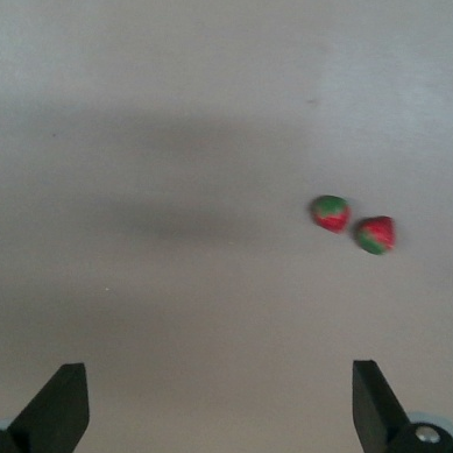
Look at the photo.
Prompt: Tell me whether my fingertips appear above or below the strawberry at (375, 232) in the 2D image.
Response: In the 2D image, the fingertips are below the strawberry at (375, 232).

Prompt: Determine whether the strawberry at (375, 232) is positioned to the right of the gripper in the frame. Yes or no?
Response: yes

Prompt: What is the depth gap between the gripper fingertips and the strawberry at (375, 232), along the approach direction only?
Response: Estimated 9.5 inches.

